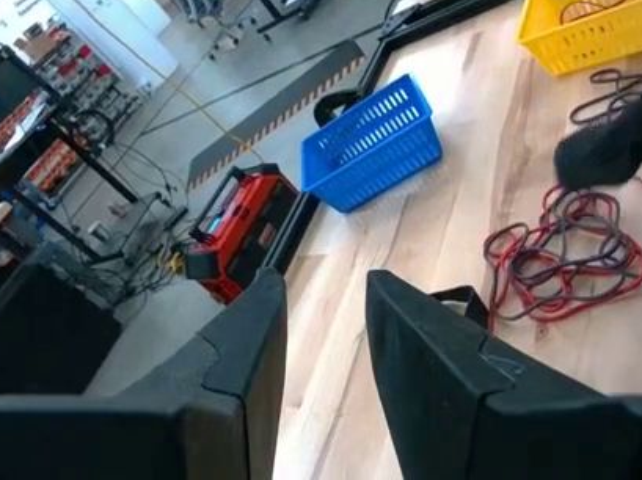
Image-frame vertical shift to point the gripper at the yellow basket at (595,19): Up.
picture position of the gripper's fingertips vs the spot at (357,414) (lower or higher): Higher.
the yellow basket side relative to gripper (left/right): Right.
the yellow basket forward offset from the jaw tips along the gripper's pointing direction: 0.35 metres.
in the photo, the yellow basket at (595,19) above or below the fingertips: Above.
